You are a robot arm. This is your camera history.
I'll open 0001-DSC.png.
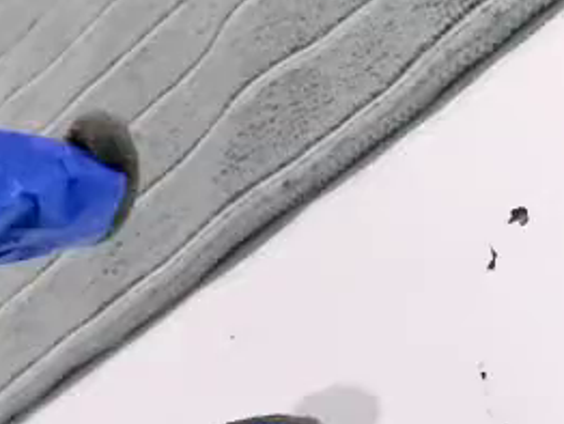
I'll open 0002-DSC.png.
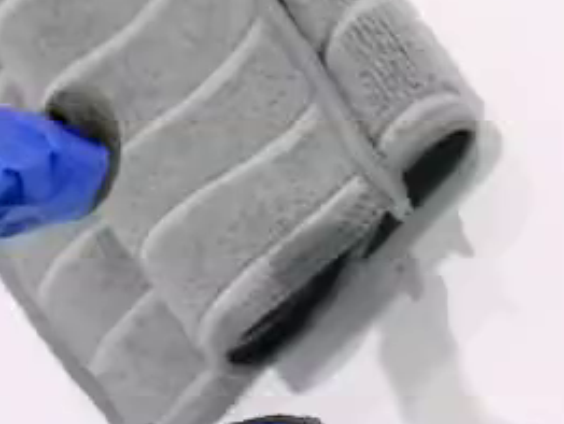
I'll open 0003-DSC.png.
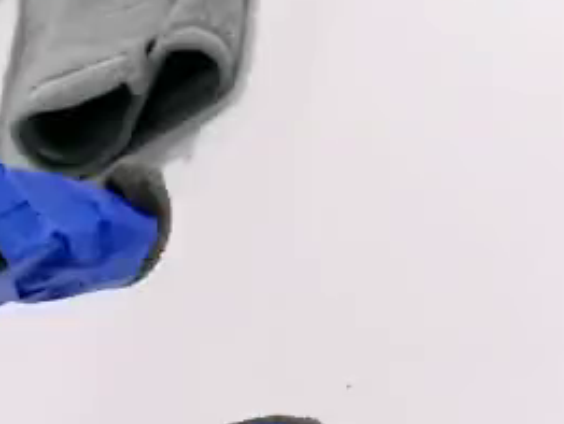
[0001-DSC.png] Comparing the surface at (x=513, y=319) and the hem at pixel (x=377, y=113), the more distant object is the hem at pixel (x=377, y=113).
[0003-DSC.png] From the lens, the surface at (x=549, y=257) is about 15.4 cm away.
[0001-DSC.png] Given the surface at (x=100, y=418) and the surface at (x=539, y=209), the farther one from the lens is the surface at (x=100, y=418).
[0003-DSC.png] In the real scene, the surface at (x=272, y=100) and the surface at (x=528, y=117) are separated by 6.2 cm, point to point.
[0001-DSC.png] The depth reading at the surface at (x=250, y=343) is 16.5 cm.
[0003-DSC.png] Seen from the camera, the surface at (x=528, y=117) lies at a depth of 16.8 cm.
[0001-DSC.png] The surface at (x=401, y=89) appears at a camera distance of 16.2 cm.
